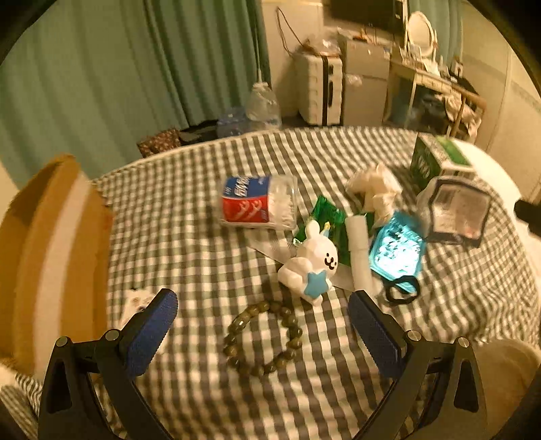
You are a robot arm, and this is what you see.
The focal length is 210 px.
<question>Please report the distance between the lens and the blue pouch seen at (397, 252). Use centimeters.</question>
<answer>20.0cm</answer>
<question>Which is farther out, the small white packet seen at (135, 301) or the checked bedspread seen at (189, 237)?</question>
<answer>the checked bedspread</answer>
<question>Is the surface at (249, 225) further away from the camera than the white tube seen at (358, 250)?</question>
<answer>yes</answer>
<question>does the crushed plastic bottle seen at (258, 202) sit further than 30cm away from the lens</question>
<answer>no</answer>
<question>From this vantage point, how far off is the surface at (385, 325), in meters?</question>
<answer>0.068m</answer>
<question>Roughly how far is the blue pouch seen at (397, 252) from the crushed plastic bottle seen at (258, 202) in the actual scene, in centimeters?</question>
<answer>16.7cm</answer>
